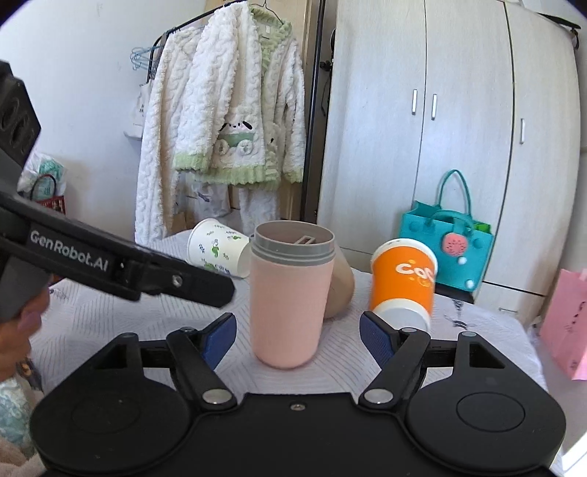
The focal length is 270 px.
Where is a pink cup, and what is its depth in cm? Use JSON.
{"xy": [292, 260], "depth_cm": 17.2}
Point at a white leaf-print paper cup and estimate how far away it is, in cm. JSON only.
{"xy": [217, 247], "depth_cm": 33.5}
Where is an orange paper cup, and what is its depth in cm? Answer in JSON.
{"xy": [404, 267], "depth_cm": 27.4}
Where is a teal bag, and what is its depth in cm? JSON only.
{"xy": [461, 242], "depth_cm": 67.5}
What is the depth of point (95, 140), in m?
0.98
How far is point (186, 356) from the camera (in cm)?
7.5
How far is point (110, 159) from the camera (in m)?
1.10
